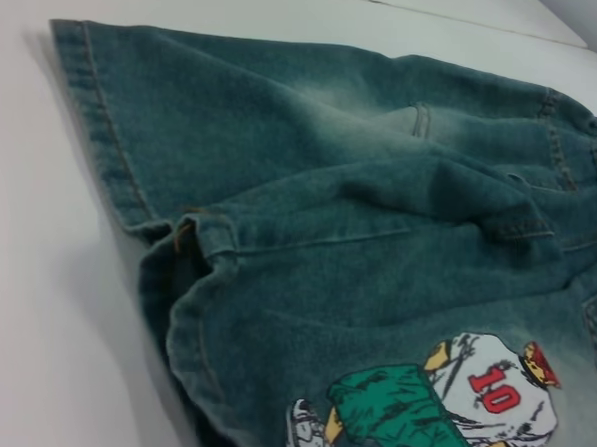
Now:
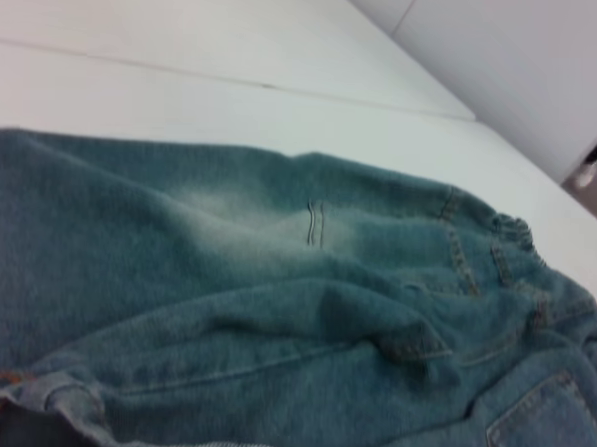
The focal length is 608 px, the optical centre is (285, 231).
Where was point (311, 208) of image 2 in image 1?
[414, 105]
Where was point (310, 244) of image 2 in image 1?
[416, 137]
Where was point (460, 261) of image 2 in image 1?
[559, 160]
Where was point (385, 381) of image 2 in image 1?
[488, 256]
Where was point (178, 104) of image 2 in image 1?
[281, 11]
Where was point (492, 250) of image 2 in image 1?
[592, 150]
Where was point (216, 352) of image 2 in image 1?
[339, 218]
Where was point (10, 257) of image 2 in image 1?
[162, 134]
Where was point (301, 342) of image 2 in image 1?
[411, 218]
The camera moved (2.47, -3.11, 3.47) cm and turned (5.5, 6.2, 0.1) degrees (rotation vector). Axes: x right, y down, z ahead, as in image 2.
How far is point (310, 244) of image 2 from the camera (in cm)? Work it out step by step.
In image 1: (416, 137)
Lens distortion: small
With the camera's turn undone = (416, 137) rotated by (-5.5, -6.2, -0.1) degrees = (347, 197)
Parallax in y = 197 - 244 = -47 px
Pixels from centre = 197 - 231 = -34 px
Depth = (focal length * move down - pixels from centre * move ahead) / parallax = (608 * (-3.11) - (-34) * 3.47) / (-47) = (-1890.88 - (-117.98)) / (-47) = -1772.9 / (-47) = 37.7 cm
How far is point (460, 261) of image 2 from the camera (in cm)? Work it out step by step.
In image 1: (559, 160)
Lens distortion: small
With the camera's turn undone = (559, 160) rotated by (-5.5, -6.2, -0.1) degrees = (482, 220)
Parallax in y = 220 - 261 = -41 px
Pixels from centre = 220 - 231 = -11 px
Depth = (focal length * move down - pixels from centre * move ahead) / parallax = (608 * (-3.11) - (-11) * 3.47) / (-41) = (-1890.88 - (-38.17)) / (-41) = -1852.71 / (-41) = 45.2 cm
